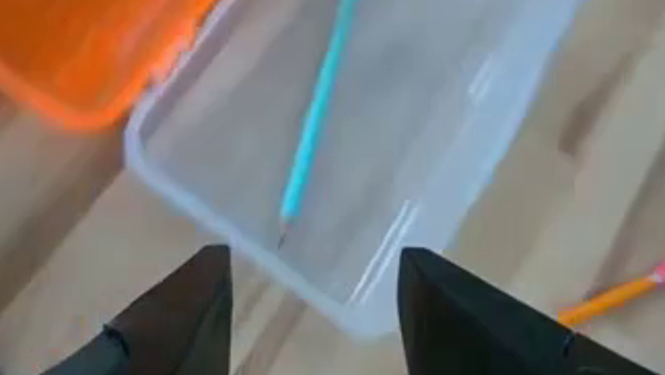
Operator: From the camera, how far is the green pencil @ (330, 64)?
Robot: roughly 30.7 centimetres
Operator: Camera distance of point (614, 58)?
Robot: roughly 38.8 centimetres
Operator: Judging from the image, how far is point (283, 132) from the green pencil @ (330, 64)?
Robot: roughly 4.0 centimetres
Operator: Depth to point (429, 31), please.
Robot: roughly 33.6 centimetres
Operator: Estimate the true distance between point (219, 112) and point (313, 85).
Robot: roughly 4.7 centimetres
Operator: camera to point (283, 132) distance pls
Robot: roughly 29.8 centimetres
